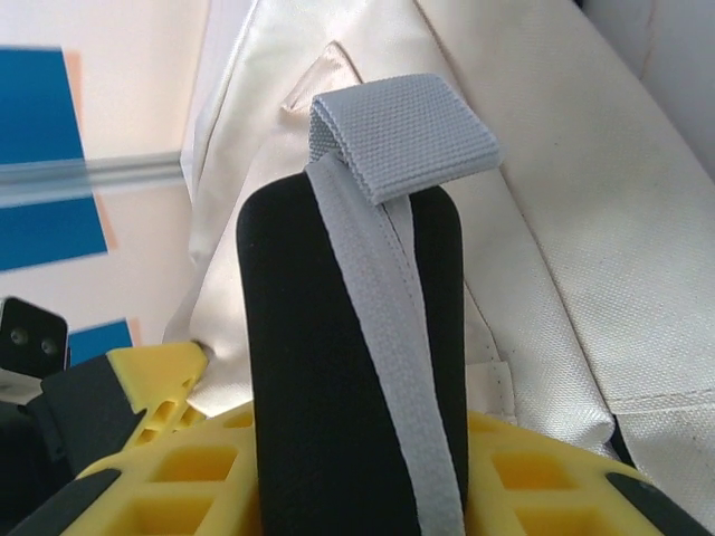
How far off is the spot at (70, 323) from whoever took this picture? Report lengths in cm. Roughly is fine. Approximately 63 centimetres.
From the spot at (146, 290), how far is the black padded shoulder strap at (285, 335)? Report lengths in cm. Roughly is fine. 70 centimetres or so.
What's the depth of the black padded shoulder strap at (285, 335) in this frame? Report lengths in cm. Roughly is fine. About 6 centimetres.
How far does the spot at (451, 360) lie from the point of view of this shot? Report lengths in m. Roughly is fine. Depth: 0.07 metres.
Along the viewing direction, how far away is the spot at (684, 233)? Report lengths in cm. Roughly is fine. The spot at (684, 233) sits about 12 centimetres away.
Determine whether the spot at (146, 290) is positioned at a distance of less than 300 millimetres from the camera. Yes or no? no
